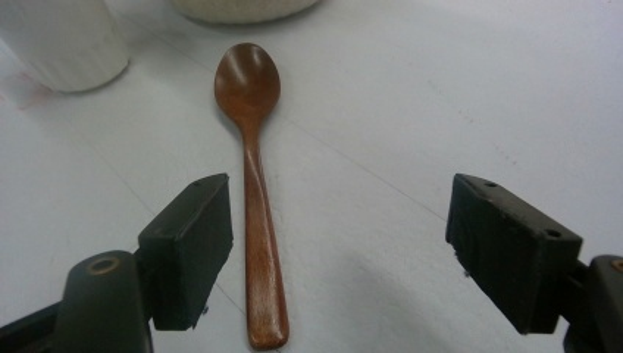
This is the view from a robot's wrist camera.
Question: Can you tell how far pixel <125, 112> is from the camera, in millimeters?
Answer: 207 millimeters

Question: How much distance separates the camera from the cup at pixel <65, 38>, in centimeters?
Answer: 18.8 centimeters

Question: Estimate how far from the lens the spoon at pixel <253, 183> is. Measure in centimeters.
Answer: 16.1 centimeters

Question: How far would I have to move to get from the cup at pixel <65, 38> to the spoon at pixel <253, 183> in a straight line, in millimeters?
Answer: 147 millimeters

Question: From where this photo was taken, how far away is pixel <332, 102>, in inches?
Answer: 8.1 inches

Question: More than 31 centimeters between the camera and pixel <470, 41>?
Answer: No

